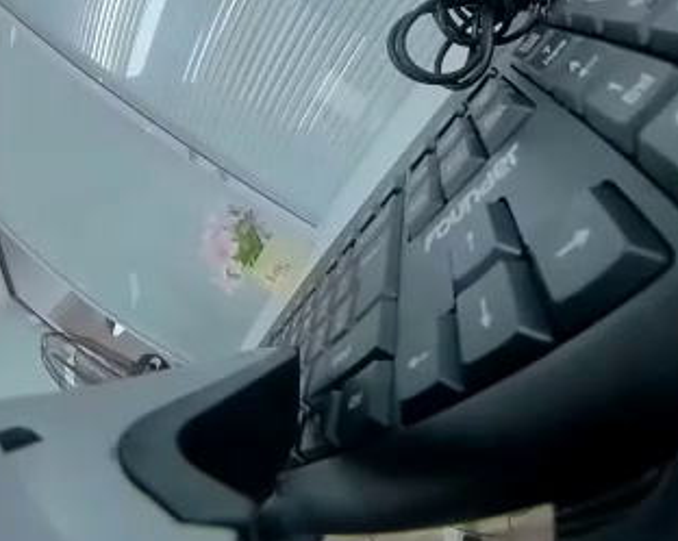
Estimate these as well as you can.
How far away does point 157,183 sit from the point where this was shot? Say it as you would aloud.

eight hundred seventy-three millimetres

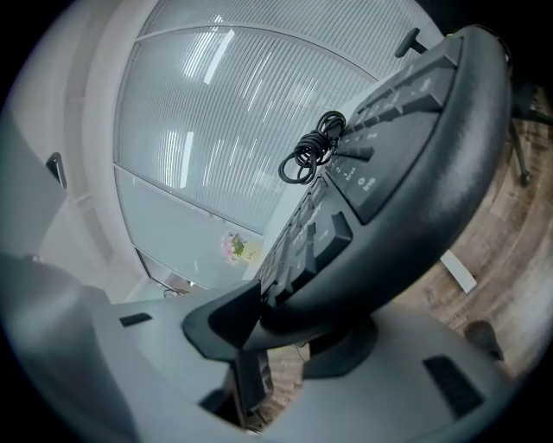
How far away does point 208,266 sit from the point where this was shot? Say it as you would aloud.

one thousand eighty-four millimetres

